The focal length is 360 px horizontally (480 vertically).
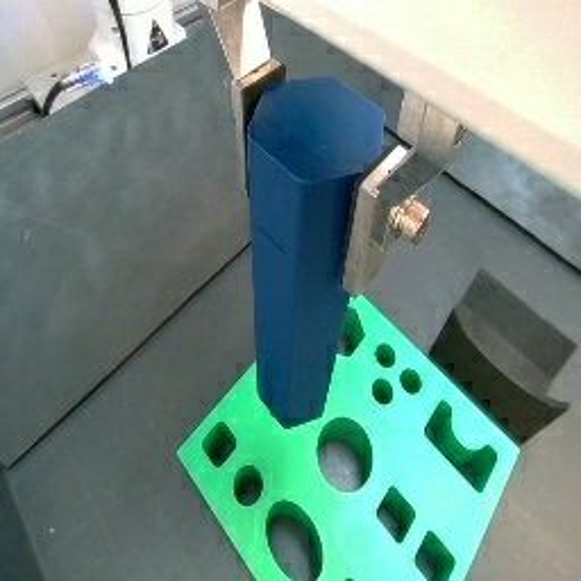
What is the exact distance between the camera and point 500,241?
51.0cm

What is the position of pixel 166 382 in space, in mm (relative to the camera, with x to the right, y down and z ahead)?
(-134, 77, 407)

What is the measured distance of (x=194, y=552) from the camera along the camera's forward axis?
13.06 inches

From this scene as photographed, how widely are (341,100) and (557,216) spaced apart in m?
0.550

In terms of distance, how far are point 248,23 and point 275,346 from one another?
0.113 metres

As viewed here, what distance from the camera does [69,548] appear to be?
0.331 meters

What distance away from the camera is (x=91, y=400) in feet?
1.296

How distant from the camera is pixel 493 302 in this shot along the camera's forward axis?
43.5 centimetres

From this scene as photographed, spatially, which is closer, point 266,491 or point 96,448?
point 266,491

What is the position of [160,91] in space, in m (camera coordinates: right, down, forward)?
(-0.160, -0.196, 0.458)

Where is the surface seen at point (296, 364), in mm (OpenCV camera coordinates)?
(7, 28, 189)

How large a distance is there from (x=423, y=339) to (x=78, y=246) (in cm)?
40.7

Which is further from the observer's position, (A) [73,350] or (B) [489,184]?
(B) [489,184]

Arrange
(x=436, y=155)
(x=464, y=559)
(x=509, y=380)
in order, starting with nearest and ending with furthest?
(x=436, y=155) → (x=464, y=559) → (x=509, y=380)

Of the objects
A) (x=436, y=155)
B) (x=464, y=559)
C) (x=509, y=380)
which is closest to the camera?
(x=436, y=155)

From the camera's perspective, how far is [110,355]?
0.401 meters

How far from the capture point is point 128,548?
33.2 cm

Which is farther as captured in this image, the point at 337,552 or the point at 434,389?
the point at 434,389

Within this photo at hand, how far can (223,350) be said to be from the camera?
0.426 metres

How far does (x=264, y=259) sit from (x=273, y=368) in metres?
0.064

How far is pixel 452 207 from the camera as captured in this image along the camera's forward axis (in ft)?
1.768

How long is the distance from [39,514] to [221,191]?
0.326 metres

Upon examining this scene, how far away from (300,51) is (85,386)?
1.426 ft
